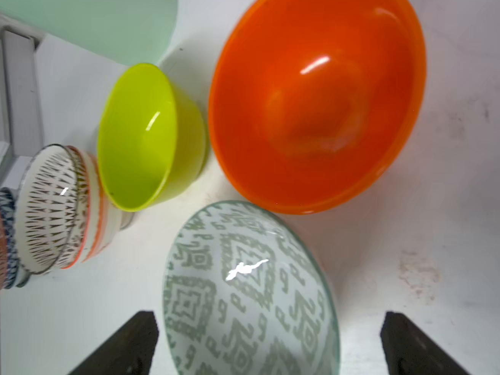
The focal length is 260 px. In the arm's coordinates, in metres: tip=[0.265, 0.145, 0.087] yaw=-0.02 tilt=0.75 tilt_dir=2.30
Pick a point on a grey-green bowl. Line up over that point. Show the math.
Grey-green bowl: at (248, 309)
Going straight down, the gripper lands at: (334, 272)
Error right in the image ~ -0.061 m
Error up in the image ~ -0.033 m
Image right, in the arm's axes = (cos(yaw), sin(yaw)) = (cos(-0.02), sin(-0.02)) = (1.000, -0.020)
Image up, in the arm's axes = (-sin(yaw), cos(yaw)) = (0.020, 1.000)
Move = error right * image right + error up * image up = -0.061 * (1.000, -0.020) + (-0.033) * (0.020, 1.000) = (-0.062, -0.032) m
Target = tip + move = (0.265, 0.145) + (-0.062, -0.032) = (0.203, 0.113) m
Distance to move = sqrt((-0.062)**2 + (-0.032)**2) = 0.070 m
Lined up before moving (within 0.02 m)? 0.070 >= 0.02, so no
